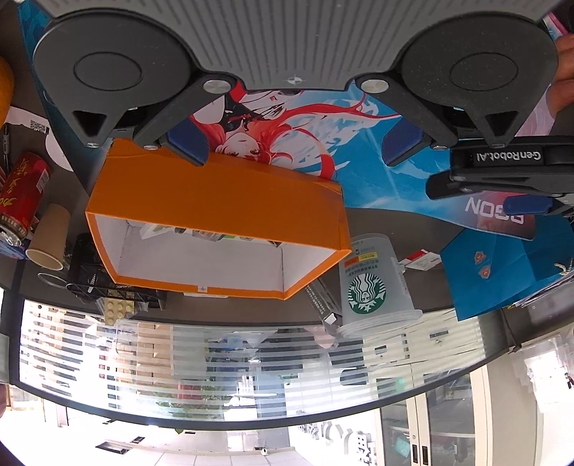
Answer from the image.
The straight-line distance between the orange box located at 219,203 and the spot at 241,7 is 228 mm.
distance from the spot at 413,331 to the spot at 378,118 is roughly 583 mm
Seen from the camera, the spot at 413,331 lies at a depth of 633 mm.
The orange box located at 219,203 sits 251 mm from the camera.
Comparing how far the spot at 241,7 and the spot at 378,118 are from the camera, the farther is the spot at 378,118.
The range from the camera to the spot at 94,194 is 195 mm.
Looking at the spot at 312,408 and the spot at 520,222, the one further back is the spot at 312,408.
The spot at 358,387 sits 518 mm from the camera.
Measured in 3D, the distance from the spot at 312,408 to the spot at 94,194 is 539 mm.
